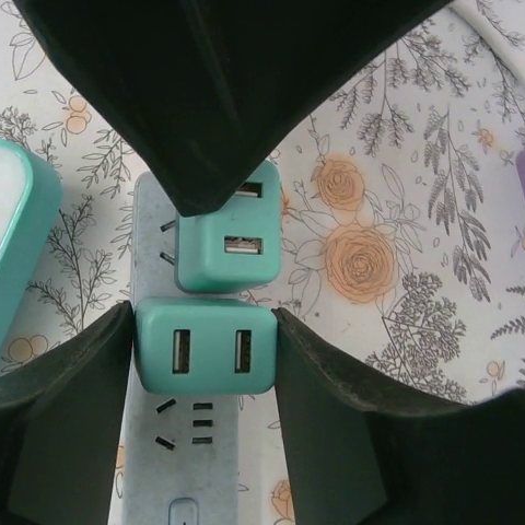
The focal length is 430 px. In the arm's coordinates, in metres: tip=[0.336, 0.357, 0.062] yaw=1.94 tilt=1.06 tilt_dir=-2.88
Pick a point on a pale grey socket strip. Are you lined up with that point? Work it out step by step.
Pale grey socket strip: pixel (191, 458)
Spot straight below the gripper: (200, 316)
Error right in the picture ≈ 0.000 m
Error up in the picture ≈ -0.050 m
Picture right, in the arm's axes = (cos(yaw), sin(yaw)) = (cos(1.94), sin(1.94)) = (-0.361, 0.933)
Picture up, in the arm's axes = (-sin(yaw), cos(yaw)) = (-0.933, -0.361)
Move = error right × picture right + error up × picture up = 0.000 × (-0.361, 0.933) + (-0.050) × (-0.933, -0.361) = (0.047, 0.018) m
Target = tip + move = (0.336, 0.357) + (0.047, 0.018) = (0.383, 0.375) m
Length of the move = √(0.047² + 0.018²) = 0.050 m
Lined up (within 0.02 m)? 0.050 ≥ 0.02, so no
